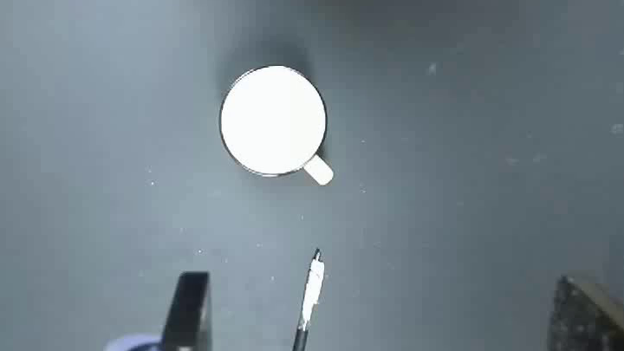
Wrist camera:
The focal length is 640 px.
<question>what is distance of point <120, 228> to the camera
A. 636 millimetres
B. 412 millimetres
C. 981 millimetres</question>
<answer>A</answer>
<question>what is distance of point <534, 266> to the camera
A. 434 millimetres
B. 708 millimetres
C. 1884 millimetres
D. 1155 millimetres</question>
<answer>B</answer>
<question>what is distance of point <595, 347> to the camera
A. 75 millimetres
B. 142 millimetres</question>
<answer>B</answer>
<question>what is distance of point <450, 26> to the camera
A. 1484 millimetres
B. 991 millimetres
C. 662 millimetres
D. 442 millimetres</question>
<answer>C</answer>
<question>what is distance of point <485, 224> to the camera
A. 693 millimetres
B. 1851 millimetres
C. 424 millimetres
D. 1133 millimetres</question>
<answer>A</answer>
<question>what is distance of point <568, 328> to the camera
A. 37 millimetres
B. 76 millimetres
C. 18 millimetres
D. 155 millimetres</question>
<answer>D</answer>
